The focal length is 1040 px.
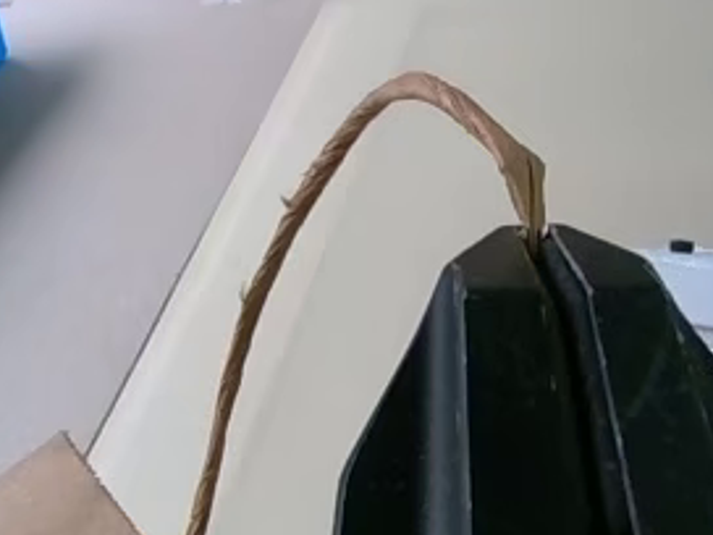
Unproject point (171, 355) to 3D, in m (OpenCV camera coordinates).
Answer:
(-0.071, 0.034, 0.415)

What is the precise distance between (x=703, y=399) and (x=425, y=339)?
20mm

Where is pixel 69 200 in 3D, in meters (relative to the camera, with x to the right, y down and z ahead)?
(-0.138, -0.032, 0.513)

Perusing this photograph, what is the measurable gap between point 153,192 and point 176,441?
0.165m

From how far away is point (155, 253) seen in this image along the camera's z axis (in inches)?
18.51

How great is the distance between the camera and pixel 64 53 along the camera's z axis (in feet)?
2.100

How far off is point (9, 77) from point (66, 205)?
155 millimetres

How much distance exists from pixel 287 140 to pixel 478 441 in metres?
0.469

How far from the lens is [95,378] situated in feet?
1.355

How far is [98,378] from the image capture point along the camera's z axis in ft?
1.355

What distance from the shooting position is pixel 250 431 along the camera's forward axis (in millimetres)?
375

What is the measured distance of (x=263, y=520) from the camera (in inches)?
13.40

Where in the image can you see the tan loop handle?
(252, 305)

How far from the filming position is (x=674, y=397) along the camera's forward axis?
0.068 meters

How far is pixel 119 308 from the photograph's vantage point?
1.458 feet
